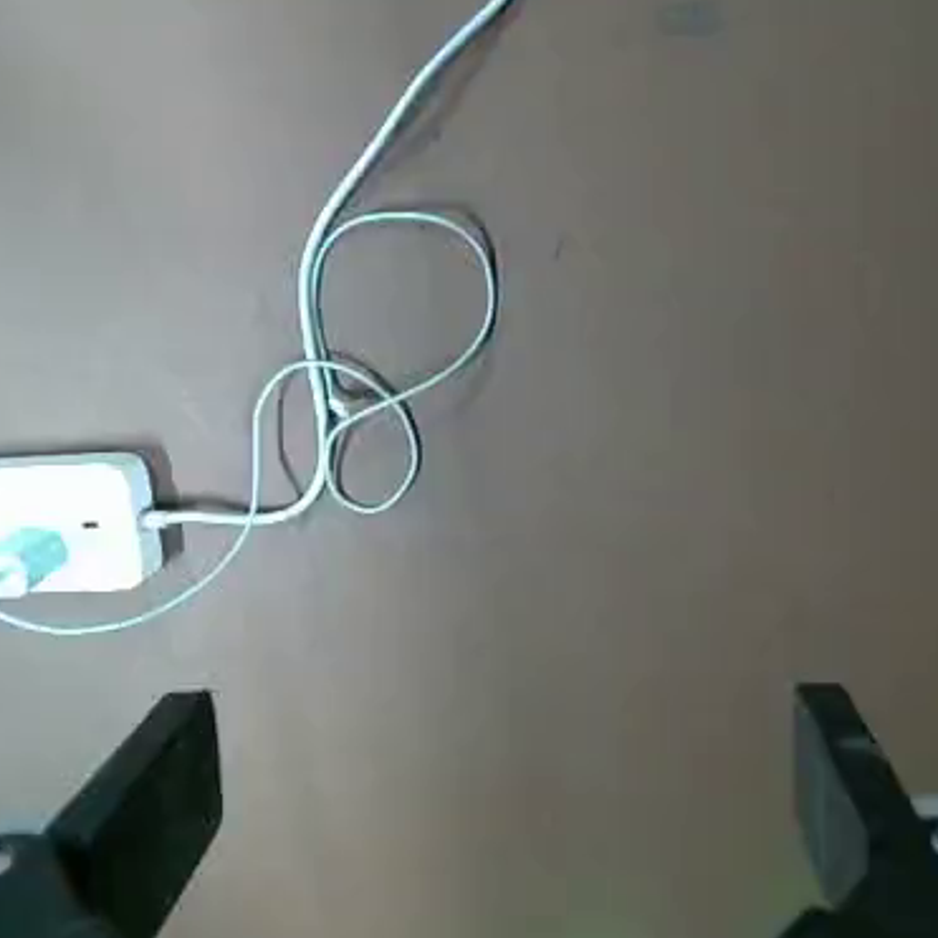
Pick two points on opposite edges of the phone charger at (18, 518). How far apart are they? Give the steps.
True size ≈ 8.6 cm
Edge pixels: (15, 459), (22, 593)
Size in pixels = √((22 − 15)² + (593 − 459)²) = 134 px
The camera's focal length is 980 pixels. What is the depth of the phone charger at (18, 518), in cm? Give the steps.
Depth = focal length × true size ÷ size in pixels = 980 × 8.6 ÷ 134 = 62.9 cm
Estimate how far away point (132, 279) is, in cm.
62.9
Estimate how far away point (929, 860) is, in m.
0.093
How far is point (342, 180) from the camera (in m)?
0.599
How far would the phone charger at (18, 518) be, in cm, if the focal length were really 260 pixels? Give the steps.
Depth = focal length × true size ÷ size in pixels = 260 × 8.6 ÷ 134 = 16.7 cm
